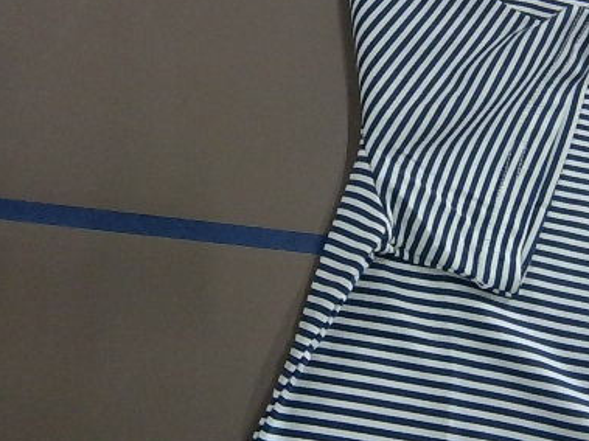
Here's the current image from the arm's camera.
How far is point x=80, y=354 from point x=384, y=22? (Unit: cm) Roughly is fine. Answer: ~22 centimetres
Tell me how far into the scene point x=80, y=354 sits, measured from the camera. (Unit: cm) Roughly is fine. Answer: ~32 centimetres
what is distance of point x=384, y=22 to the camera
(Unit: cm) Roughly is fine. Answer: ~38 centimetres
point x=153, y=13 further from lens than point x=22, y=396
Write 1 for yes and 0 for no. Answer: 1
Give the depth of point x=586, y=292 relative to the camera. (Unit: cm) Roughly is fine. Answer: ~35 centimetres
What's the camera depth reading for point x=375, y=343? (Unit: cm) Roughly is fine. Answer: ~33 centimetres
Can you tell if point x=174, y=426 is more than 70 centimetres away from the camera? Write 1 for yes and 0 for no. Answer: 0
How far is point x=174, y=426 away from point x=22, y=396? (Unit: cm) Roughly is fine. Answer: ~6 centimetres
